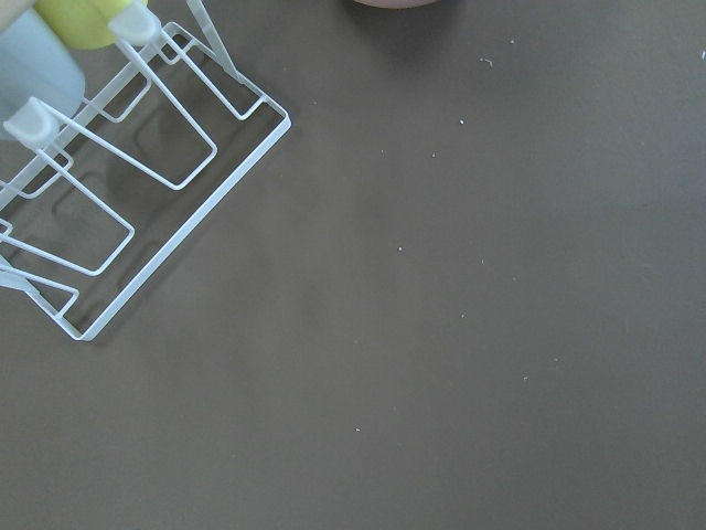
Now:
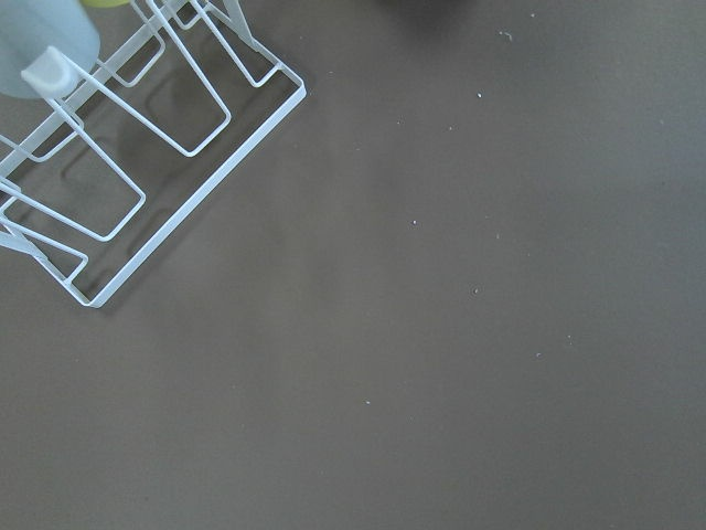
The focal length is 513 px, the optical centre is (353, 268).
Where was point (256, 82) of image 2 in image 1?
[241, 115]
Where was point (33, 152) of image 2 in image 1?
[23, 189]
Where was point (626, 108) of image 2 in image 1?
[606, 130]
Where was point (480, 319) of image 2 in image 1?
[467, 344]
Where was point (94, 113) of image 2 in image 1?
[82, 149]
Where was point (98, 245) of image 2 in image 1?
[88, 280]
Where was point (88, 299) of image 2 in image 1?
[80, 333]
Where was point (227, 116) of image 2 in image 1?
[213, 149]
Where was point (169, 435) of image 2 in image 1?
[161, 467]
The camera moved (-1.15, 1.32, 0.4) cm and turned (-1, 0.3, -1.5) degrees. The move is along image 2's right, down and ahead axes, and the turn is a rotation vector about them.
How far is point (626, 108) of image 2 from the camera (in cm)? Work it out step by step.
In image 1: (606, 130)
Lens distortion: small
With the camera's turn undone = (606, 130) rotated by (1, -0.3, 1.5) degrees = (608, 127)
Parallax in y = 127 - 108 = 19 px
Pixels from centre = 127 - 268 = -141 px
Depth = (focal length * move down - pixels from centre * move ahead) / parallax = (513 * 1.32 - (-141) * 0.4) / 19 = (677.16 - (-56.4)) / 19 = 733.56 / 19 = 38.6 cm
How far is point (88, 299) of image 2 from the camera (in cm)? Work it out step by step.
In image 1: (80, 333)
Lens distortion: small
With the camera's turn undone = (80, 333) rotated by (1, -0.3, 1.5) degrees = (76, 317)
Parallax in y = 317 - 299 = 18 px
Pixels from centre = 317 - 268 = 49 px
Depth = (focal length * move down - pixels from centre * move ahead) / parallax = (513 * 1.32 - 49 * 0.4) / 18 = (677.16 - 19.6) / 18 = 657.56 / 18 = 36.5 cm
